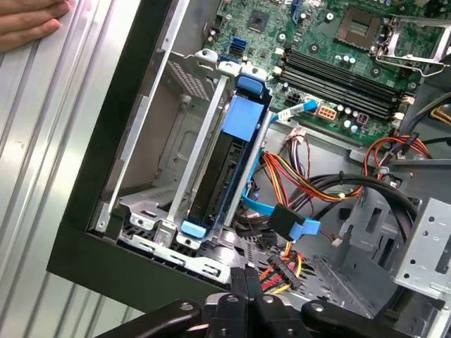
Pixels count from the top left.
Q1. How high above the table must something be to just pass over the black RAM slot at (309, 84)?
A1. about 2.0 centimeters

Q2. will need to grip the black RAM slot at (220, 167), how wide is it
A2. about 1.8 centimeters

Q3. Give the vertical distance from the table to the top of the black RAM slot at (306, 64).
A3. about 2.0 centimeters

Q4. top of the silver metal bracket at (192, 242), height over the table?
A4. about 15.6 centimeters

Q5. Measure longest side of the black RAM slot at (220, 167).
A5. about 6.5 centimeters

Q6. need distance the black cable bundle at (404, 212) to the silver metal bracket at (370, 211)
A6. about 5.3 centimeters

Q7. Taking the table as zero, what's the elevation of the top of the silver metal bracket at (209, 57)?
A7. about 15.7 centimeters

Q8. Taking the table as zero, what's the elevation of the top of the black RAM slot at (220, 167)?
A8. about 15.1 centimeters

